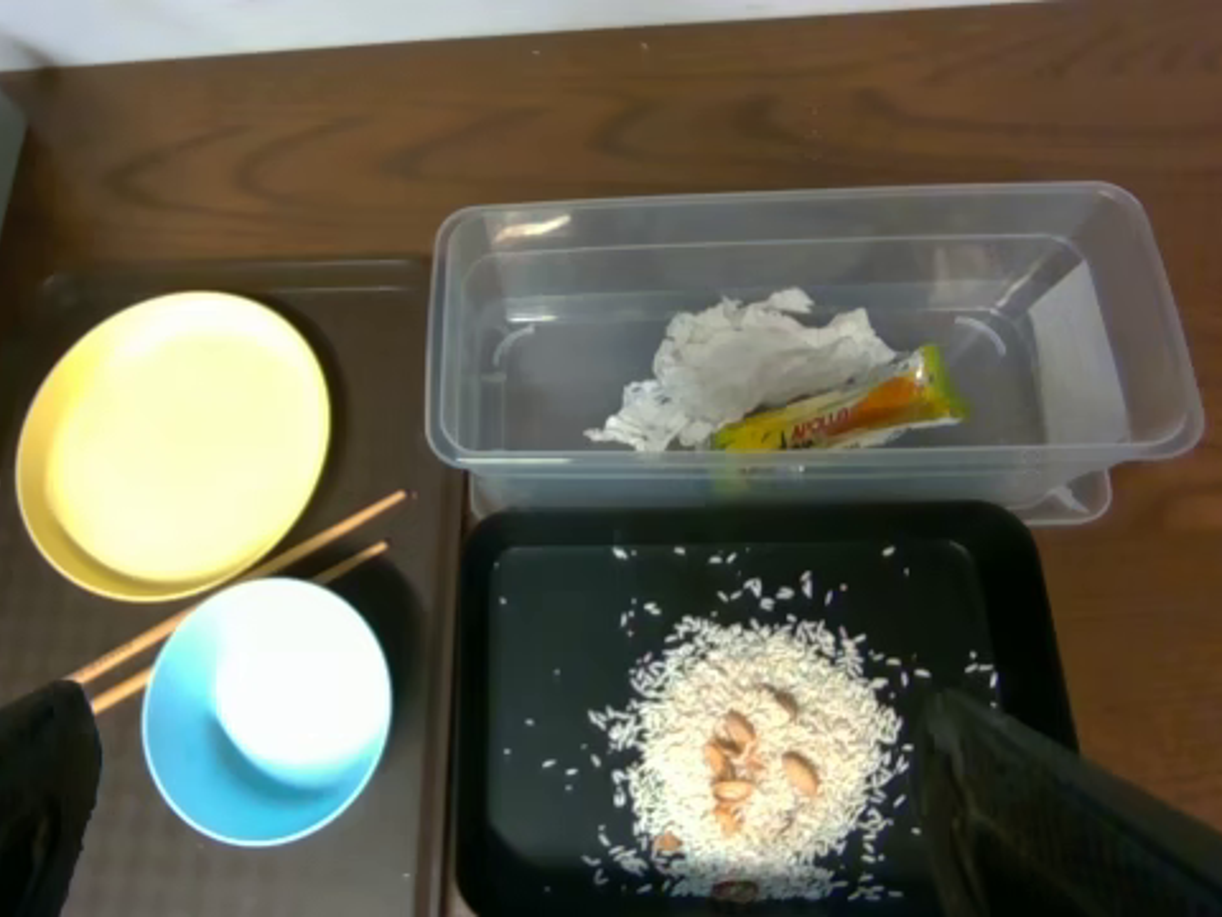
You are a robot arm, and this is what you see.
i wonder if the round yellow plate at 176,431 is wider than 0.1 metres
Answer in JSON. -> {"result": true}
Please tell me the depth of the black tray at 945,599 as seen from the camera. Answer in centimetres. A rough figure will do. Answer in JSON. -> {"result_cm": 41}
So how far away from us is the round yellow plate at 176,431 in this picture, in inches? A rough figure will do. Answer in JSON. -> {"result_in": 19}
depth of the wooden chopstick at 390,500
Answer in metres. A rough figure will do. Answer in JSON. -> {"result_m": 0.46}
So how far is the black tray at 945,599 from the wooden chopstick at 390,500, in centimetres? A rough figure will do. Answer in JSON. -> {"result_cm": 29}
